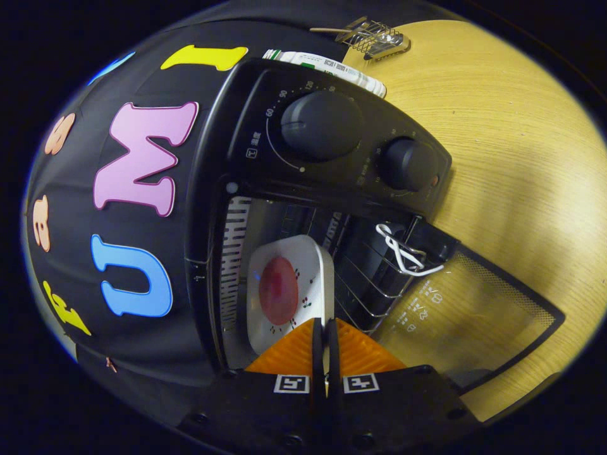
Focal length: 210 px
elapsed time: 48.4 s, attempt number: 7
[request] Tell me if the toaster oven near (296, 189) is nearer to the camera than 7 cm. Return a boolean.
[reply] false
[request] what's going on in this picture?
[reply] a gripper with orange fingers is reaching toward a white dish with a red circle on it, inside an open black toaster oven on a wooden surface, with colourful letters on black material nearby.
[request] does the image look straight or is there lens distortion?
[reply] it's strongly warped, like a fisheye lens, with dark corners.
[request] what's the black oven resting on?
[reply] it's on a light wooden surface.
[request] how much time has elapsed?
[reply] 48.4 s have elapsed.
